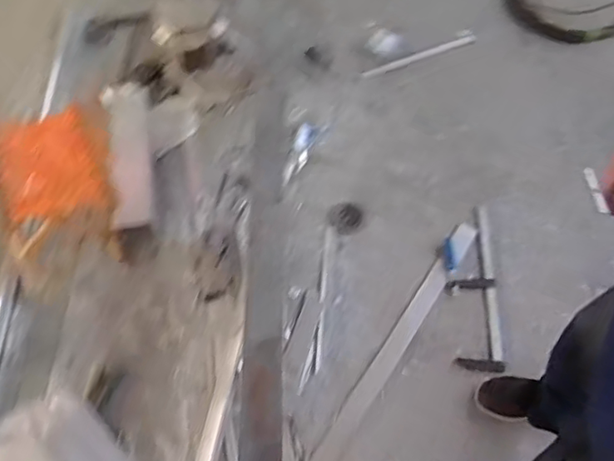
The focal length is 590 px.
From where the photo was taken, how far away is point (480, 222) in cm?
166.2

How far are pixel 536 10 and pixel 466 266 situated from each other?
1.051 m

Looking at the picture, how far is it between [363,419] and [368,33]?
1338 millimetres

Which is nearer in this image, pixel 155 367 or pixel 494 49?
pixel 155 367

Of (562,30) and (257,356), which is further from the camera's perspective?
(562,30)

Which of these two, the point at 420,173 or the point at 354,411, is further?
the point at 420,173

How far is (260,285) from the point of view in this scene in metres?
1.159

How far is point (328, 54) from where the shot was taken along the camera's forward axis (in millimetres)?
1961

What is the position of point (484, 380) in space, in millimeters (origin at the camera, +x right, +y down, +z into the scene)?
(431, 364, 1431)

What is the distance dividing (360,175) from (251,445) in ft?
3.198

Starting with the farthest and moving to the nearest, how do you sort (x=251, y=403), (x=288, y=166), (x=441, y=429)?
1. (x=288, y=166)
2. (x=441, y=429)
3. (x=251, y=403)

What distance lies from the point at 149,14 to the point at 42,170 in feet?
2.300

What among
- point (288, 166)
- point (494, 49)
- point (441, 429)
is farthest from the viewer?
point (494, 49)

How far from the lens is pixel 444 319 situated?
1.519 meters

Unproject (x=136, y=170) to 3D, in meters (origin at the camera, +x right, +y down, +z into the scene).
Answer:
(-0.549, -0.194, 1.896)

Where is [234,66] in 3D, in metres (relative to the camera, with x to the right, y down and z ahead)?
(-0.227, -0.512, 1.839)

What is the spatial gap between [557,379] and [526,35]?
1369 mm

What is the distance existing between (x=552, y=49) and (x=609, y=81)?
23.8cm

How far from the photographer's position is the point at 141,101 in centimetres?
182.3

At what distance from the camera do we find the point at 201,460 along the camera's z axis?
1314mm

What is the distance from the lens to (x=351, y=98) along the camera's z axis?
74.80 inches

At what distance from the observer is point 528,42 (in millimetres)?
2065

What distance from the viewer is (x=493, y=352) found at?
4.833 ft
